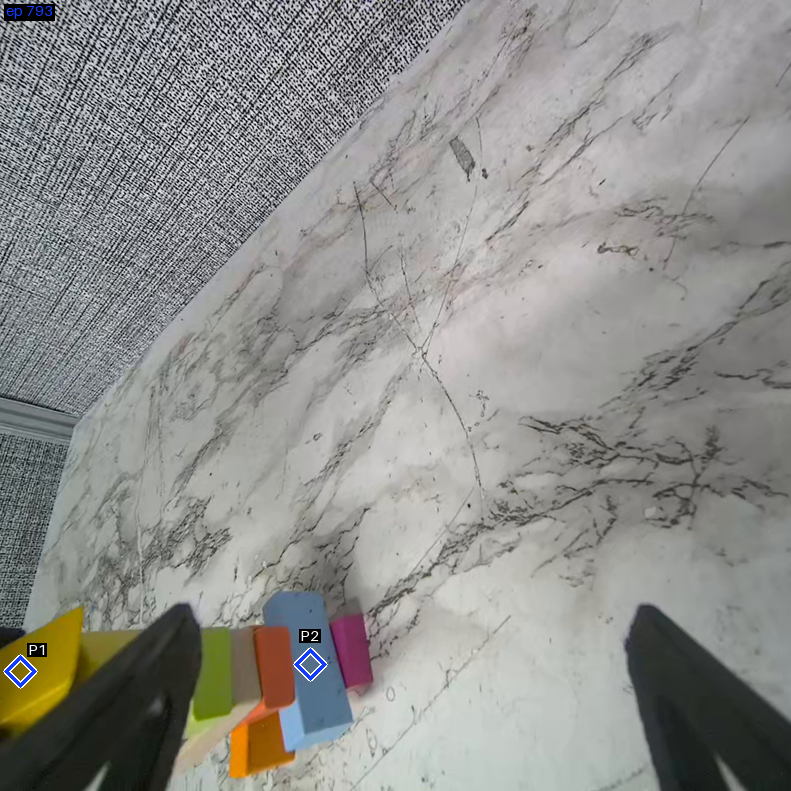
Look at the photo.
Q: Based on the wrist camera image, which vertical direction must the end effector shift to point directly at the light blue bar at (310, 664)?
down

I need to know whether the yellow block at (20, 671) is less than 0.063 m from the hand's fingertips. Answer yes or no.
no

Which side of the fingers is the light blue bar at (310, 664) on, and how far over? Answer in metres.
left 0.047 m

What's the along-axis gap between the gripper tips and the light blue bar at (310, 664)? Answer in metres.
0.067 m

